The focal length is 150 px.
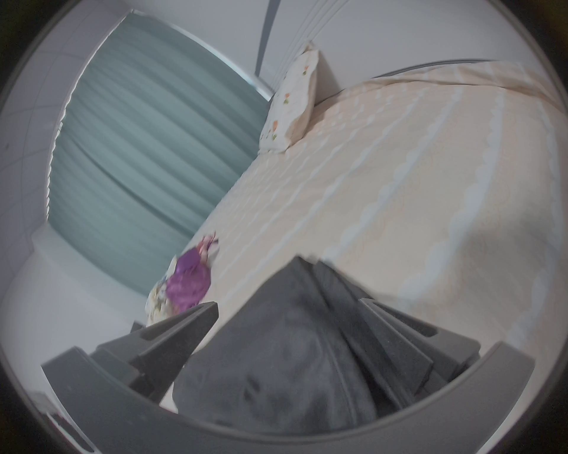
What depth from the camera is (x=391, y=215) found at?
121mm

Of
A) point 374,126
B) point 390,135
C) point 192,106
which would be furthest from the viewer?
point 192,106

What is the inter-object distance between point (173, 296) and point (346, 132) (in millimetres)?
564

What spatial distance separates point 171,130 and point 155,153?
26.8 centimetres

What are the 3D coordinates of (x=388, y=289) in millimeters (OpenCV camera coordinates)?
(75, 44, 92)

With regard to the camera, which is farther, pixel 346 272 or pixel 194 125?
pixel 194 125

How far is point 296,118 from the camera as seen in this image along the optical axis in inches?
17.07

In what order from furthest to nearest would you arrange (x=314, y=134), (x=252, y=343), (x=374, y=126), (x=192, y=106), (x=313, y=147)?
(x=192, y=106)
(x=314, y=134)
(x=313, y=147)
(x=374, y=126)
(x=252, y=343)

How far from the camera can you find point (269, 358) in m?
0.104

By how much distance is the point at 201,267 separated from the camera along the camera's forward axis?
1.169ft

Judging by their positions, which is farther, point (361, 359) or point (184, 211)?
point (184, 211)

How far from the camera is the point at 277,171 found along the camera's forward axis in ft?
1.436

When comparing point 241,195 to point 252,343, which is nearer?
point 252,343

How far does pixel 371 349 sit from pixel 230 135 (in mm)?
1565

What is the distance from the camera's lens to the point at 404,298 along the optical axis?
8.1 centimetres

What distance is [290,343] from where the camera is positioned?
0.345 feet

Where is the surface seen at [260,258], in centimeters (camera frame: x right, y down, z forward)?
(-3.7, 4.9, 24.0)

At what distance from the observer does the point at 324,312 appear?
4.08 inches

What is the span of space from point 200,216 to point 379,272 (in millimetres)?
1706

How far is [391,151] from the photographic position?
15.9 cm

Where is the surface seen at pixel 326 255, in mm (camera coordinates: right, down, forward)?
(44, 29, 152)

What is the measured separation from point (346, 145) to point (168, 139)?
1576 mm

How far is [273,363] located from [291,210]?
0.211 m
